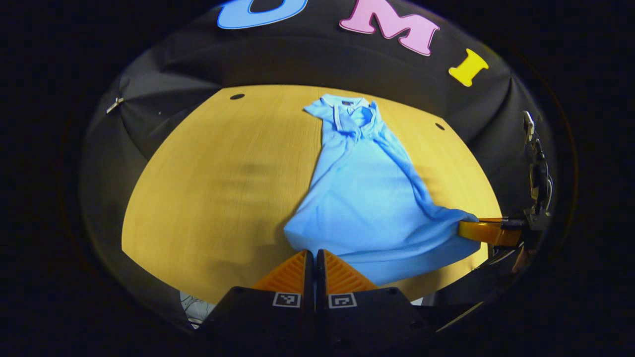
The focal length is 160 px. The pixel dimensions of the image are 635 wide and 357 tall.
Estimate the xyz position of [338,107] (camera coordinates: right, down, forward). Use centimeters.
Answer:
(6.1, -23.8, 40.8)

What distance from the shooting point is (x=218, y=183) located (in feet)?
0.751

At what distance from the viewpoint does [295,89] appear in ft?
1.619

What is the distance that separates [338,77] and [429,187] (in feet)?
1.703

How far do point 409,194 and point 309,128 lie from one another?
265 mm

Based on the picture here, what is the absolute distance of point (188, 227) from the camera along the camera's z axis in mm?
175

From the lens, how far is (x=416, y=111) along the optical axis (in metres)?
0.546

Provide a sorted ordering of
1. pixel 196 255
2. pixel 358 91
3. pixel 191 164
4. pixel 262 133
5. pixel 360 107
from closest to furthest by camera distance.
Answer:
pixel 196 255 → pixel 191 164 → pixel 262 133 → pixel 360 107 → pixel 358 91

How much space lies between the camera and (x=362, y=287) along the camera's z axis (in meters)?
0.070

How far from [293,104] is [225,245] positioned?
16.88 inches

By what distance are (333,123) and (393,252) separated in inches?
12.73

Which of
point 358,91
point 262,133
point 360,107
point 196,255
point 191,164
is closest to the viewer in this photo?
point 196,255

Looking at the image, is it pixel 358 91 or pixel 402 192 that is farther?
pixel 358 91

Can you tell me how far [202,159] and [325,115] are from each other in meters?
0.315

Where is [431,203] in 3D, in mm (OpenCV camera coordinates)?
(218, 49, 241)

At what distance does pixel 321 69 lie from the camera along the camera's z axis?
0.428m

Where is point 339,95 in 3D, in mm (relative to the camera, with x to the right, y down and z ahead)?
(80, -351, 496)

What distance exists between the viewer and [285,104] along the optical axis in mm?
405

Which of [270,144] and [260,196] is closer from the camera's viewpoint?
[260,196]

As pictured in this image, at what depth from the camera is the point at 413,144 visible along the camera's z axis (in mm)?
369

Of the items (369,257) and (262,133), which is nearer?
(369,257)

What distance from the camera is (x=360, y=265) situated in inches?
6.58

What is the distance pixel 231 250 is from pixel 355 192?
0.212m
